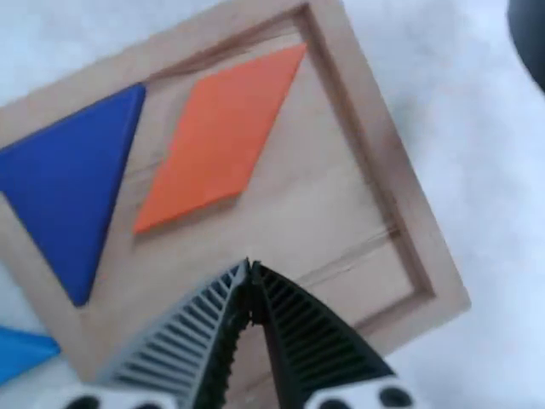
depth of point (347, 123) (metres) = 0.122
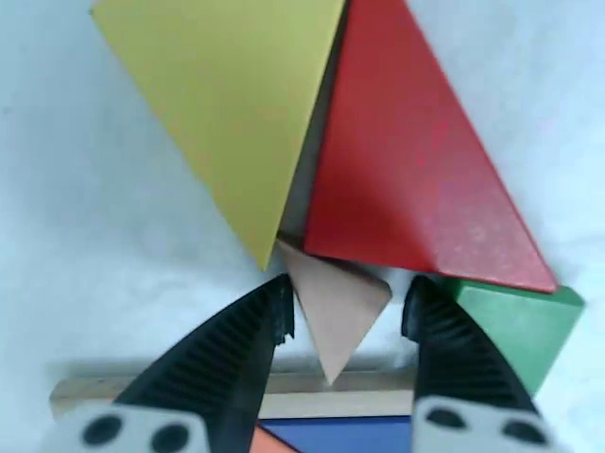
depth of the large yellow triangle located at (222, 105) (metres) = 0.093
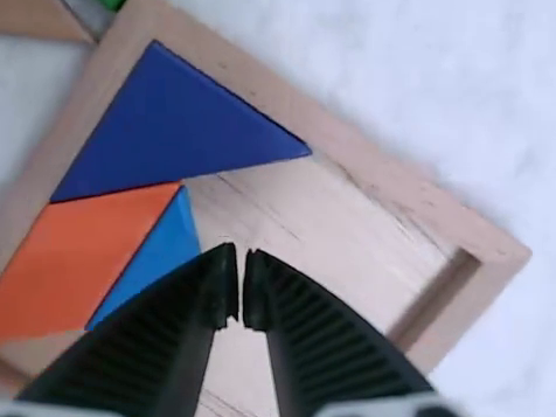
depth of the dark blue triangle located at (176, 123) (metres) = 0.122
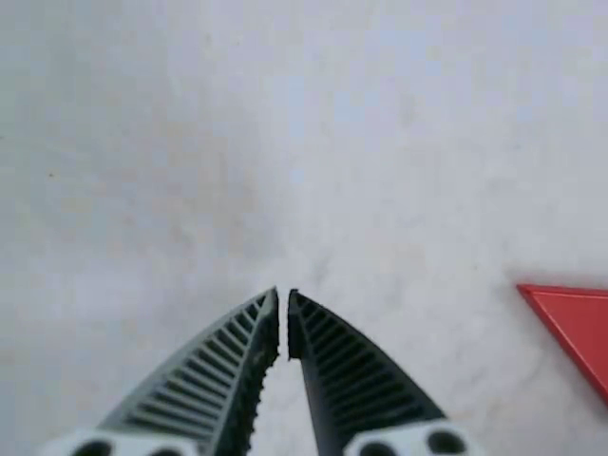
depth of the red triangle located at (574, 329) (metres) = 0.149
